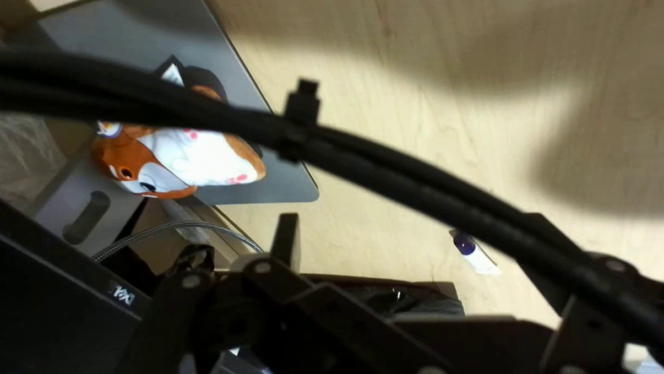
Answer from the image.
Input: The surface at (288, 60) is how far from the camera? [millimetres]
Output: Looks like 297 mm.
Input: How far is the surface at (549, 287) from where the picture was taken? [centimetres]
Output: Roughly 13.6 cm.
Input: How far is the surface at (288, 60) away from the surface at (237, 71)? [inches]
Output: 1.6 in
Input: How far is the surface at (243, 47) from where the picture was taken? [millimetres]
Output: Somewhere near 297 mm.
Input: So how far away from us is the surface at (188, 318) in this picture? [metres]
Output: Roughly 0.093 m.
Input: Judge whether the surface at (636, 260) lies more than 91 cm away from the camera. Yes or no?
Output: No
